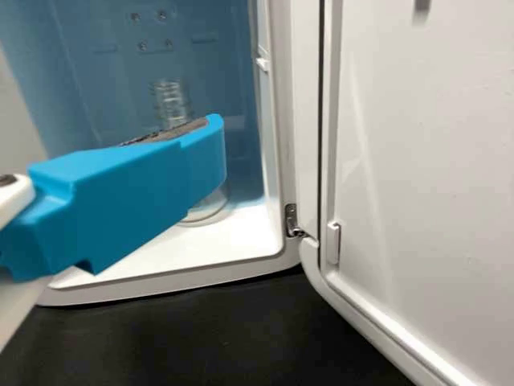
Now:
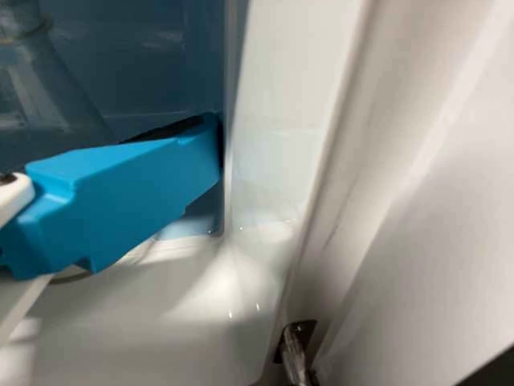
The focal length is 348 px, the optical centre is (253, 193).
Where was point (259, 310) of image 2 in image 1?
[276, 210]
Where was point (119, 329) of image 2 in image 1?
[217, 239]
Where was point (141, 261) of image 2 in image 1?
[225, 217]
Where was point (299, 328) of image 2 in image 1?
[289, 208]
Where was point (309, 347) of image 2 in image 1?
[295, 217]
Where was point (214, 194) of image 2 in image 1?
[260, 185]
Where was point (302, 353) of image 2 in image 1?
[292, 220]
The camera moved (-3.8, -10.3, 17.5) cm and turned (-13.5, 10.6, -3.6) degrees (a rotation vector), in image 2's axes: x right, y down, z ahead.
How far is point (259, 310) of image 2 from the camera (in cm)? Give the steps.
In image 1: (276, 210)
Lens distortion: small
With the camera's turn undone = (276, 210) rotated by (13.5, -10.6, 3.6) degrees = (212, 126)
Parallax in y = 126 - 310 = -184 px
Pixels from centre = 126 - 193 = -67 px
Depth = (focal length * move down - pixels from centre * move ahead) / parallax = (348 * (-10.3) - (-67) * 17.5) / (-184) = (-3584.4 - (-1172.5)) / (-184) = -2411.9 / (-184) = 13.1 cm
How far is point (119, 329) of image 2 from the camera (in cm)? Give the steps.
In image 1: (217, 239)
Lens distortion: small
With the camera's turn undone = (217, 239) rotated by (13.5, -10.6, 3.6) degrees = (149, 152)
Parallax in y = 152 - 329 = -177 px
Pixels from centre = 152 - 193 = -41 px
Depth = (focal length * move down - pixels from centre * move ahead) / parallax = (348 * (-10.3) - (-41) * 17.5) / (-177) = (-3584.4 - (-717.5)) / (-177) = -2866.9 / (-177) = 16.2 cm
